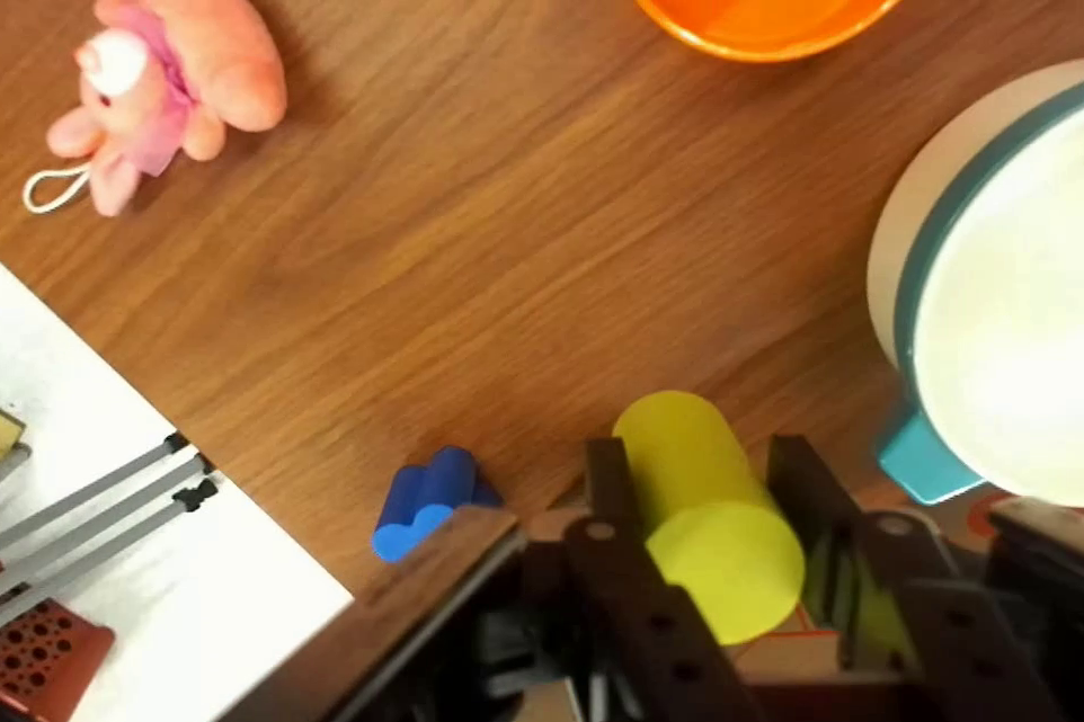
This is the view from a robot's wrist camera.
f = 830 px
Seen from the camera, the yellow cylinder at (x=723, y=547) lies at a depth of 12.8 centimeters.
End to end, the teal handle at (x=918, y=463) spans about 2.8 centimeters.
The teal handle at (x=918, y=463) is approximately 1.7 centimeters in width.
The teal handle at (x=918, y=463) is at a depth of 24.7 centimeters.
